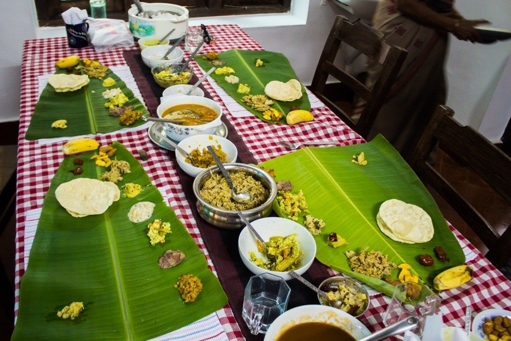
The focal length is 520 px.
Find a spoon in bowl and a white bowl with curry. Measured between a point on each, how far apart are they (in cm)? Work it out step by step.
Spoon in bowl: at (229, 181), depth ≈ 119.5 cm
White bowl with curry: at (189, 116), depth ≈ 145.7 cm
Gap in the image plane ≈ 21.6 cm
Depth gap = 145.7 − 119.5 = 26.2 cm
Distance = √(gap in the image plane² + depth gap²) = √(21.6² + 26.2²) = 34.0 cm
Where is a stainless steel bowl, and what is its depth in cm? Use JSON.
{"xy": [232, 215], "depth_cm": 112.7}
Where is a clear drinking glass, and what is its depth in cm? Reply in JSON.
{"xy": [264, 301], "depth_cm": 100.7}
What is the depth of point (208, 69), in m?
1.85
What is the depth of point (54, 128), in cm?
144.4
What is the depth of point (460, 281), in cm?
108.1
